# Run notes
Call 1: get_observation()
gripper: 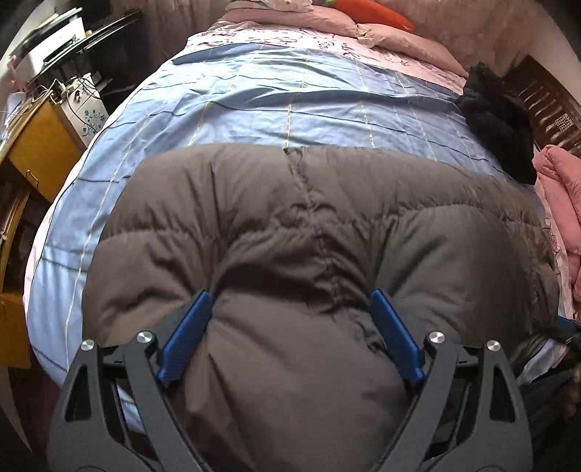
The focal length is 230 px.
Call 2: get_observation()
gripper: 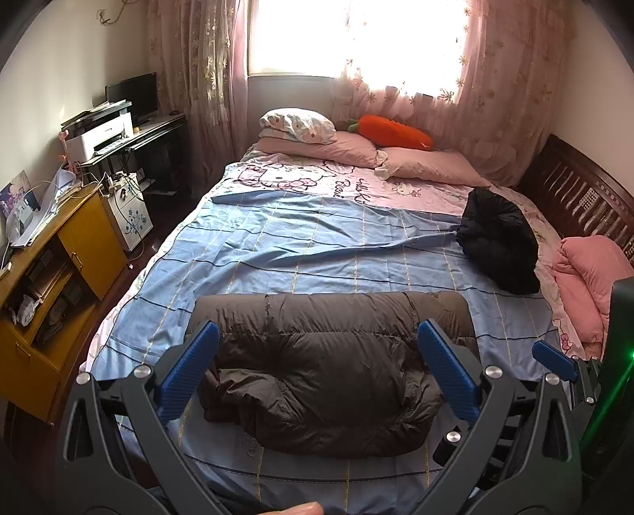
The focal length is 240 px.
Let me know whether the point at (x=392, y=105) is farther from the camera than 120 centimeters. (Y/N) Y.
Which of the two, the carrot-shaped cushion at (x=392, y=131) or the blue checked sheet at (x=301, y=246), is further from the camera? The carrot-shaped cushion.
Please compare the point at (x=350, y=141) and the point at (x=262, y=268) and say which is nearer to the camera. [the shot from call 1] The point at (x=262, y=268).
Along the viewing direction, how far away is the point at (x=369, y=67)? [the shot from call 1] 59.9 centimeters.
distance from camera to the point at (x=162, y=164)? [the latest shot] 164.2 centimeters.
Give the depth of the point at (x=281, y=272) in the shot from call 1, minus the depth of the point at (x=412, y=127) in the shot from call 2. -141.5 centimeters.
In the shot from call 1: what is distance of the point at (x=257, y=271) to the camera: 16.3 centimeters.
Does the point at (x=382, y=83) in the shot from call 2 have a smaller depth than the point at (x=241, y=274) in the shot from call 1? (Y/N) N.
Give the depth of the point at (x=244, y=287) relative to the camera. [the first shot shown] 16.2 centimeters.
